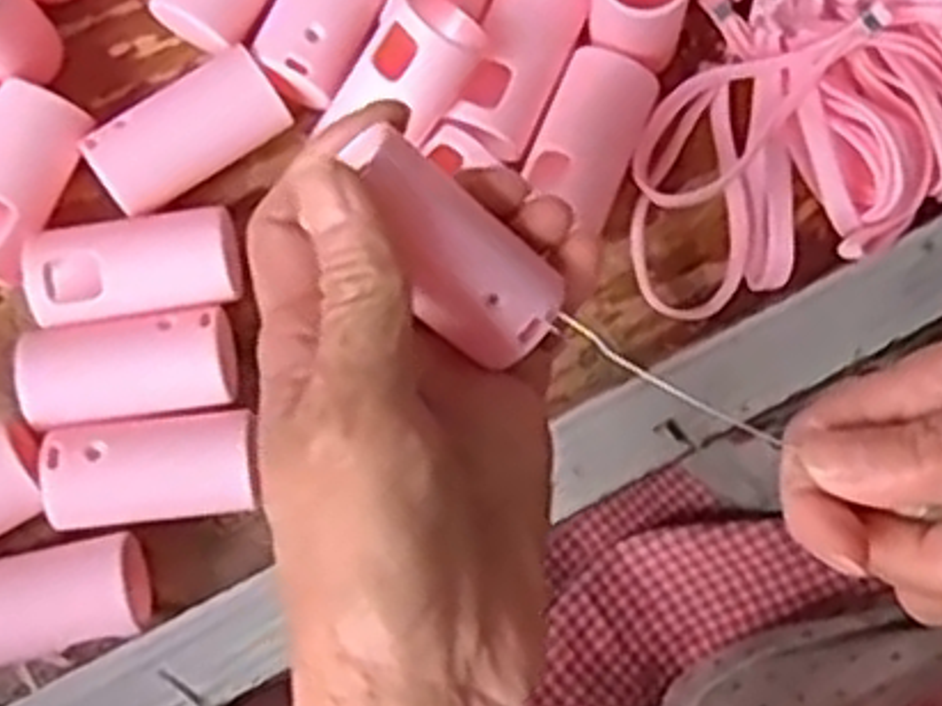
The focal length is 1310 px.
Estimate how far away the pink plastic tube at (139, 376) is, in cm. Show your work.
Endpoints: (13, 382), (236, 353)
Actual size ≈ 7.0 cm
Size in pixels = sqrt((236 - 13)^2 + (382 - 353)^2) = 225 px
Distance from the camera = focal length * actual size / size in pixels = 1310 * 7.0 / 225 = 40.8 cm
